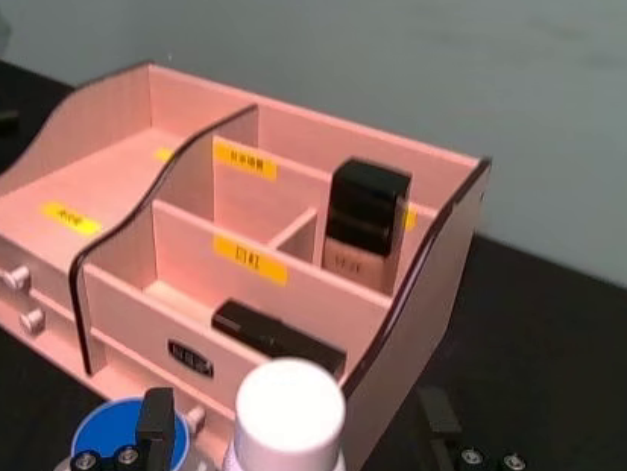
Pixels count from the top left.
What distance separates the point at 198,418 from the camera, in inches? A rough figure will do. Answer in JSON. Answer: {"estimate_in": 13}
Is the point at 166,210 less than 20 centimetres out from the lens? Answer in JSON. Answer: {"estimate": false}
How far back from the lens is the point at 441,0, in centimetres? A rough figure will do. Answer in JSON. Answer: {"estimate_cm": 49}
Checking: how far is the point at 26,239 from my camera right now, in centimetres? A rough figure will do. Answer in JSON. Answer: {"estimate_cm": 35}
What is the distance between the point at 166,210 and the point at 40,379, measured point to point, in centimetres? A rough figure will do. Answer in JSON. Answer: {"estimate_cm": 14}
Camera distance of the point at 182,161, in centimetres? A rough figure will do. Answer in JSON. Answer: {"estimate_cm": 37}
